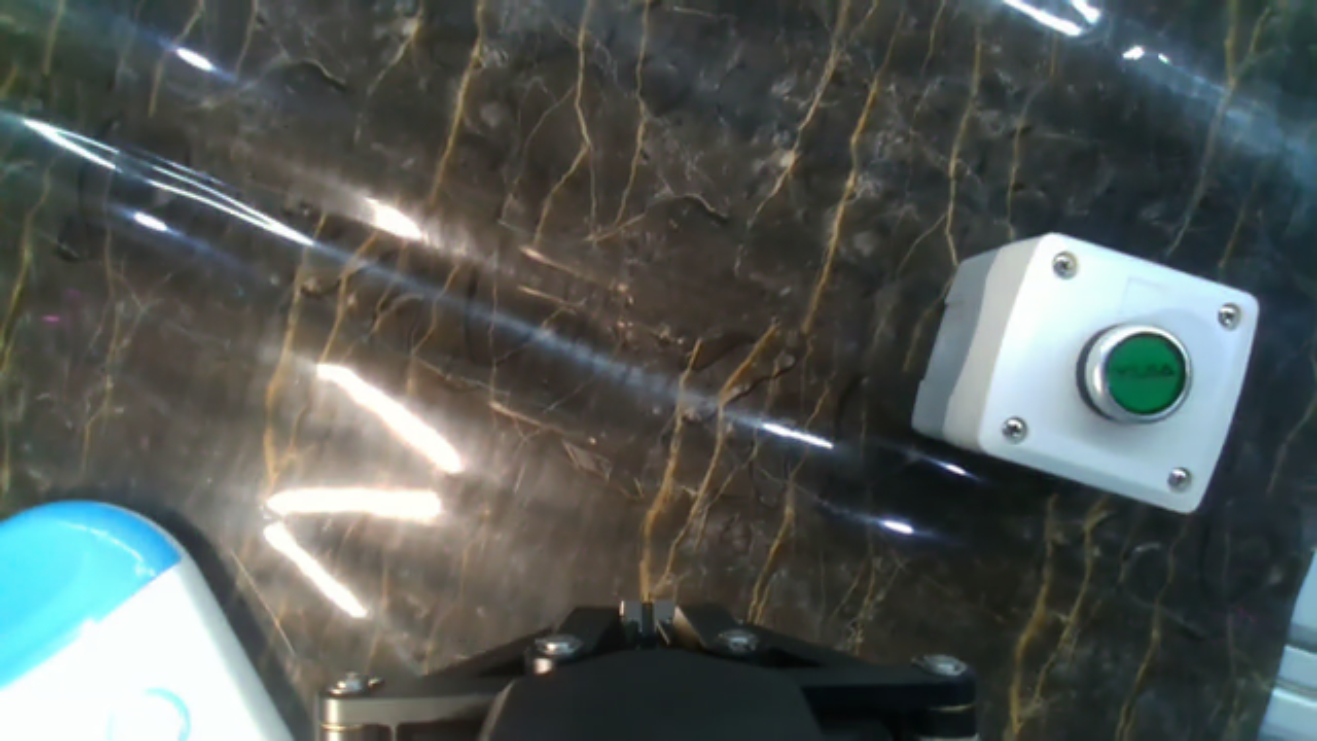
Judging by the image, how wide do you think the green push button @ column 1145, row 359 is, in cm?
2.3 centimetres
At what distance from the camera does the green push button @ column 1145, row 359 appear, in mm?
265 millimetres
